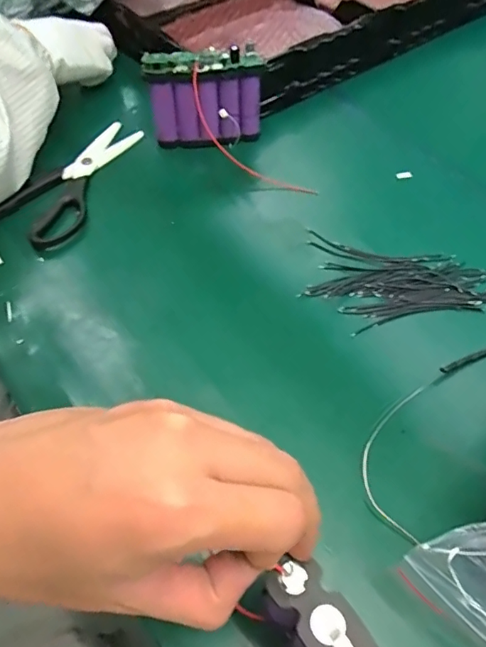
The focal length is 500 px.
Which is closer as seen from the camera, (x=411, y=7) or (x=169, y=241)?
(x=169, y=241)

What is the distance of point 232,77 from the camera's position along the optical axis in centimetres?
48.2

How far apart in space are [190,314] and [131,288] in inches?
2.32

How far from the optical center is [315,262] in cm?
43.5

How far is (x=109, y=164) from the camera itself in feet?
1.69

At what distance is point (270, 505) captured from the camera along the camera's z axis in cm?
16.4

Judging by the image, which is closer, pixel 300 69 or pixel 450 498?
pixel 450 498

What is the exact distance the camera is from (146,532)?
0.14 m

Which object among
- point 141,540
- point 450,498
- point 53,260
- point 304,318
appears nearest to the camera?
point 141,540

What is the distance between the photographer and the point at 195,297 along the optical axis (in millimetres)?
410

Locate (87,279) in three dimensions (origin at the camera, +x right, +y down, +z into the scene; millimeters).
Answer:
(-134, -38, 427)

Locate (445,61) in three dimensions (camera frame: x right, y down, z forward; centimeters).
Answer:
(26.4, -34.2, 64.5)

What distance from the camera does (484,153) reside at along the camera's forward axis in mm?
640

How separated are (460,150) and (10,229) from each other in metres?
0.55

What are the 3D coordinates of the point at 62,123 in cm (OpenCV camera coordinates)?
(-21.3, -23.8, 58.7)

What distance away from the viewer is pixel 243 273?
1.389ft

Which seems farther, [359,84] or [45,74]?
[359,84]

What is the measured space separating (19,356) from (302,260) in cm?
24.5

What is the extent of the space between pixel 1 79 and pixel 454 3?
1.846 feet

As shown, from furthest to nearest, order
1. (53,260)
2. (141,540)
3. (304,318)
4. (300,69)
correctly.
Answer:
(300,69) → (53,260) → (304,318) → (141,540)

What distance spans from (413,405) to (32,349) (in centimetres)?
28.7

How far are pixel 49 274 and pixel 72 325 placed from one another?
6.8 cm

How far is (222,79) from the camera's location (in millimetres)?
480
